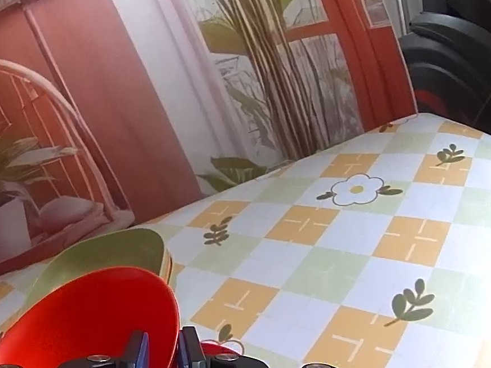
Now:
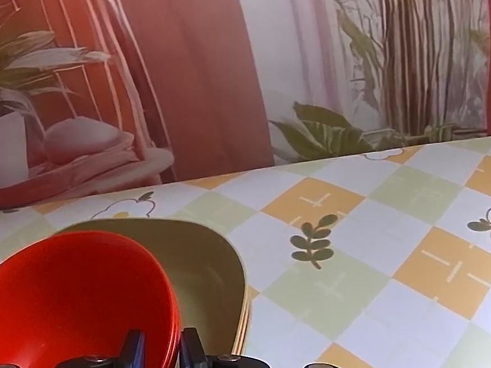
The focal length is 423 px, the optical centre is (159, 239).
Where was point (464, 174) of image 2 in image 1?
[320, 170]
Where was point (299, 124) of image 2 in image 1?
[217, 173]
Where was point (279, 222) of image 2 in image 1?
[196, 228]
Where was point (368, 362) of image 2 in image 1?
[250, 280]
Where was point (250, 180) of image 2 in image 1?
[180, 212]
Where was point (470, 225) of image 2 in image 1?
[318, 197]
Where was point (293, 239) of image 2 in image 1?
[205, 235]
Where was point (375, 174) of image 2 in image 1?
[259, 187]
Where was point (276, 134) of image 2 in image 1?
[203, 184]
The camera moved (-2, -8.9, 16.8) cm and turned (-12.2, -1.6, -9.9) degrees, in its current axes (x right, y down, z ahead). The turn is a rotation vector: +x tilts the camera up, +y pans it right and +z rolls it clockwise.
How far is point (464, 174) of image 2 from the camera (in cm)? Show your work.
Same point in image 1: (320, 170)
Lens distortion: too large to triangulate
Depth by eye ~ 26.0 cm
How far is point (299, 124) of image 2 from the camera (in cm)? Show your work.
Same point in image 1: (217, 173)
Lens distortion: too large to triangulate
Depth by eye ~ 43.7 cm
